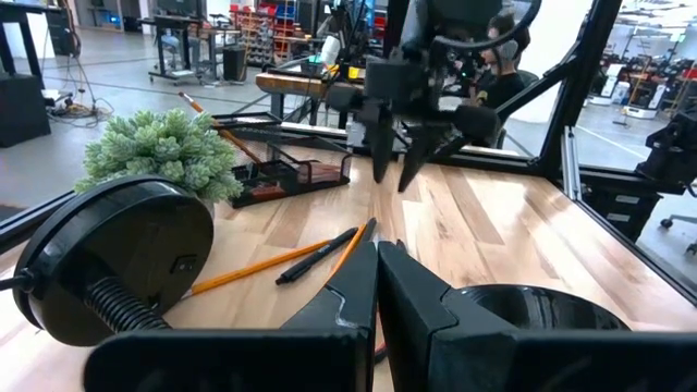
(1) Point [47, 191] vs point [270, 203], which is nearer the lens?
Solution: point [270, 203]
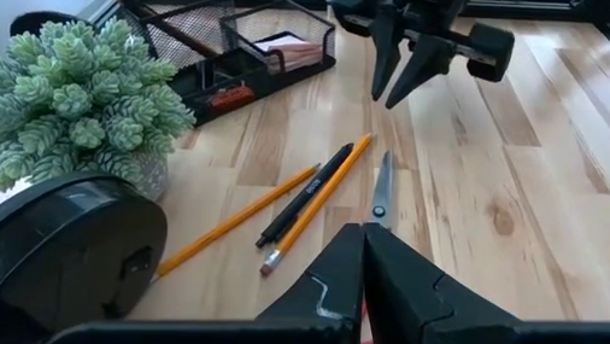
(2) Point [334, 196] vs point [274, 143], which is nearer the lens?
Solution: point [334, 196]
